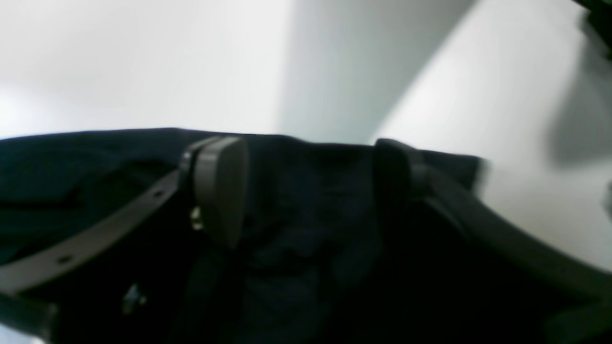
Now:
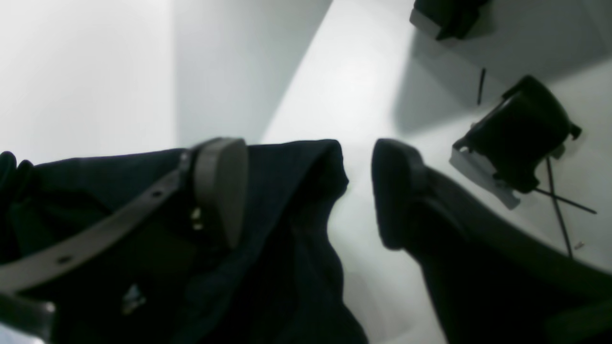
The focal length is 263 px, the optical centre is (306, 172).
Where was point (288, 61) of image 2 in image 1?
[422, 54]
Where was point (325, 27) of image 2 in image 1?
[473, 19]
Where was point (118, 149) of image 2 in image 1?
[218, 123]
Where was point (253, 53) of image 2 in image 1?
[381, 39]
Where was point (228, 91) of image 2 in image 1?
[346, 79]
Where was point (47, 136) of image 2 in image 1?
[149, 97]
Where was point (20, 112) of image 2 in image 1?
[125, 68]
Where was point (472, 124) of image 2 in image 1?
out of view
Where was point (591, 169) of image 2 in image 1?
out of view
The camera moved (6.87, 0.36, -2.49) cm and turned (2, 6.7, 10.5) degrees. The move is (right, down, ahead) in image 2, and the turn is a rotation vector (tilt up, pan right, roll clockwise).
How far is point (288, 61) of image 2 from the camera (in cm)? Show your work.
Match in image 1: (422, 54)
Lens distortion: small
With the camera's turn undone = (422, 54) rotated by (-2, -6.7, -10.5) degrees = (365, 54)
Disparity in x = 365 - 288 = 77 px
Pixels from centre = 365 - 306 = 59 px
Depth = (focal length * move right - pixels from centre * move ahead) / disparity = (263 * 6.87 - 59 * (-2.49)) / 77 = (1806.81 - (-146.91)) / 77 = 1953.72 / 77 = 25.4 cm
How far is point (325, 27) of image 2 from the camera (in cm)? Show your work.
Match in image 1: (473, 19)
Lens distortion: small
With the camera's turn undone = (473, 19) rotated by (-2, -6.7, -10.5) degrees = (403, 16)
Disparity in x = 403 - 325 = 78 px
Pixels from centre = 403 - 306 = 97 px
Depth = (focal length * move right - pixels from centre * move ahead) / disparity = (263 * 6.87 - 97 * (-2.49)) / 78 = (1806.81 - (-241.53)) / 78 = 2048.34 / 78 = 26.3 cm
